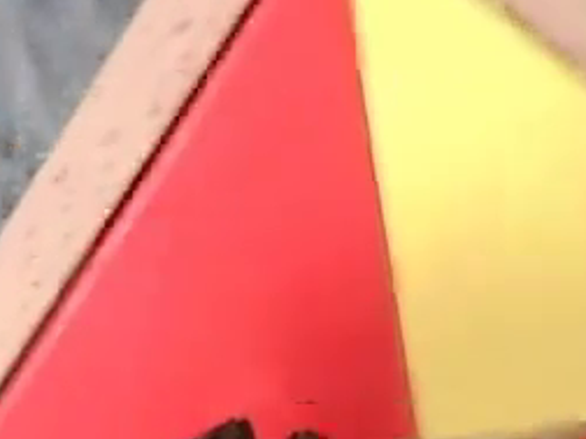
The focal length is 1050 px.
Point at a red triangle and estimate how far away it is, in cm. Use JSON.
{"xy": [233, 291], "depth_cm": 13.7}
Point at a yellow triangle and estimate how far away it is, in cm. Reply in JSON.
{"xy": [584, 279], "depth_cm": 13.8}
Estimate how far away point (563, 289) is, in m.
0.138
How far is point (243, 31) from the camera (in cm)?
12.6
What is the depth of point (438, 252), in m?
0.135
